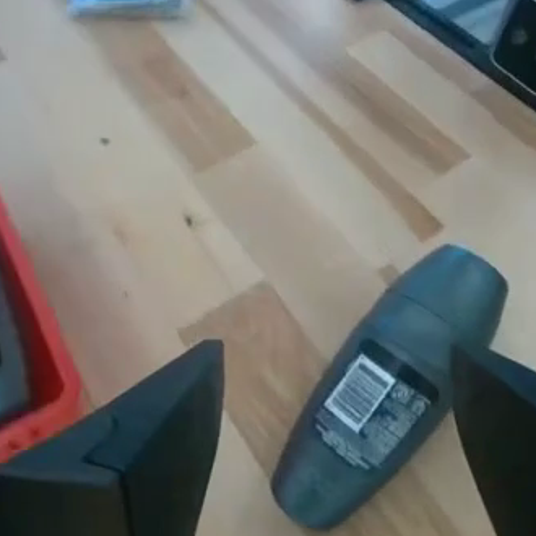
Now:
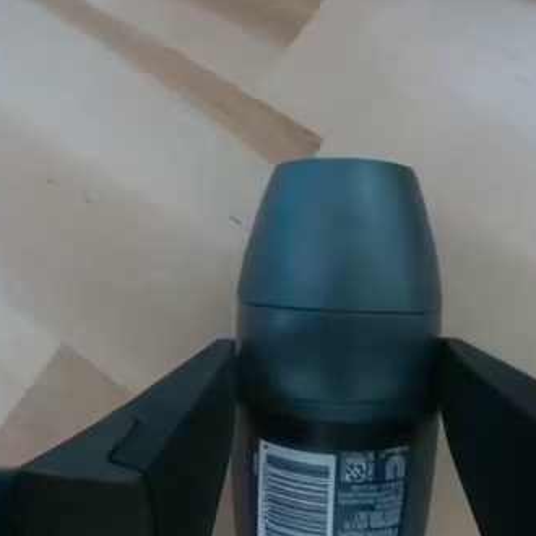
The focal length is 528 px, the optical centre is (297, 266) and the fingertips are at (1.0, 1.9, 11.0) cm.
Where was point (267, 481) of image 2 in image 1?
[352, 375]
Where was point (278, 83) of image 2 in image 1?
[429, 193]
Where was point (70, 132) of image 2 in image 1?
[305, 181]
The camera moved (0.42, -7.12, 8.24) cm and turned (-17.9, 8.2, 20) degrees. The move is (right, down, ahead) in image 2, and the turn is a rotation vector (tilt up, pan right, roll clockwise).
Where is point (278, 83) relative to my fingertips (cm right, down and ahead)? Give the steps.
Match in image 1: (429, 193)
Lens distortion: small
Corrected for the turn = (429, 193) rotated by (17.9, -8.2, -20) degrees = (296, -15)
Shift in y = -15 − 83 = -98 px
Pixels from centre = -15 − 266 = -281 px
Depth = (focal length × move down − pixels from centre × move ahead) / shift = (528 × (-7.12) − (-281) × 8.24) / (-98) = (-3759.36 − (-2315.44)) / (-98) = -1443.92 / (-98) = 14.7 cm
Right of the camera = (x − centre x) × depth / focal length = (278 − 297) × 14.7 / 528 = -0.5 cm
Down from the camera = (y − centre y) × depth / focal length = (83 − 266) × 14.7 / 528 = -5.1 cm
Offset = (right, down, depth) − fingertips = (-0.5, -5.1, 14.7) − (1.0, 1.9, 11.0) = (-1.5, -7.0, 3.7) cm
Between the fingers? no
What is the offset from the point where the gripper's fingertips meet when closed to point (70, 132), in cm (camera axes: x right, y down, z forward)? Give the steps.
Match in image 1: (305, 181)
Lens distortion: small
Corrected for the turn = (305, 181) rotated by (17.9, -8.2, -20) degrees = (162, 14)
Shift in y = 14 − 132 = -118 px
Pixels from centre = 14 − 266 = -252 px
Depth = (focal length × move down − pixels from centre × move ahead) / shift = (528 × (-7.12) − (-252) × 8.24) / (-118) = (-3759.36 − (-2076.48)) / (-118) = -1682.88 / (-118) = 14.3 cm
Right of the camera = (x − centre x) × depth / focal length = (70 − 297) × 14.3 / 528 = -6.1 cm
Down from the camera = (y − centre y) × depth / focal length = (132 − 266) × 14.3 / 528 = -3.6 cm
Offset = (right, down, depth) − fingertips = (-6.1, -3.6, 14.3) − (1.0, 1.9, 11.0) = (-7.1, -5.5, 3.3) cm
Between the fingers? no
